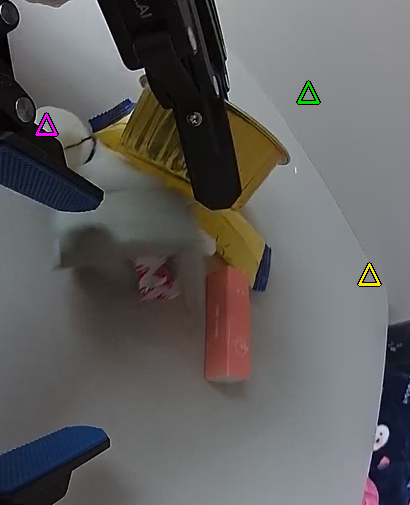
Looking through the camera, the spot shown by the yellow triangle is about 470 millimetres away.
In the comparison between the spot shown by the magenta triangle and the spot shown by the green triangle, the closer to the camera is the spot shown by the magenta triangle.
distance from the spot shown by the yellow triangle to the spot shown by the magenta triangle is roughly 447 millimetres
